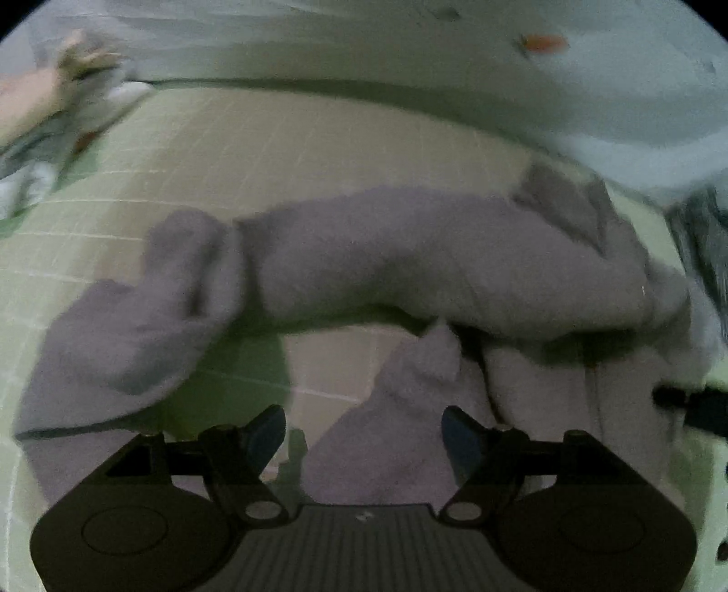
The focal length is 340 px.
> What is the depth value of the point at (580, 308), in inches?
5.9 inches from the camera.
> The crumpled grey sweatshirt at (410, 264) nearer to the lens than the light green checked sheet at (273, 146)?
Yes.
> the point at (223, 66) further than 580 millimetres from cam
No.
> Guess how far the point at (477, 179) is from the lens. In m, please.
Roughly 0.303 metres from the viewpoint.
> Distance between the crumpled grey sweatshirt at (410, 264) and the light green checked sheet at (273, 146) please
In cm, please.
My estimate is 20.8 centimetres.
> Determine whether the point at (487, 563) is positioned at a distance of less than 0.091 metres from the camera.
Yes.
